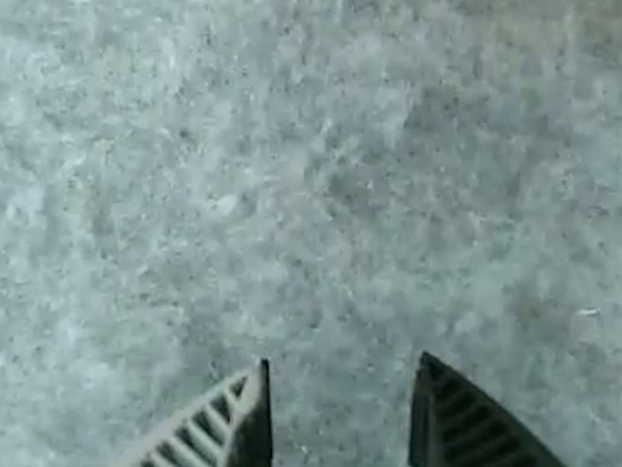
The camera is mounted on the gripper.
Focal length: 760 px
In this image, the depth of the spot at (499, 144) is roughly 0.182 meters.
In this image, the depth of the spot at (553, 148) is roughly 0.181 meters.
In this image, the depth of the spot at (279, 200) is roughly 0.179 meters.
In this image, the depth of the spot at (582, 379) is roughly 0.161 meters.
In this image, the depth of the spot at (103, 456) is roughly 0.162 meters.
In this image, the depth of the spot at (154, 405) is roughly 0.164 meters.
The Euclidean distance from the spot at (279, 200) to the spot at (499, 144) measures 0.054 meters.
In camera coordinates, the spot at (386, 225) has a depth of 0.176 meters.
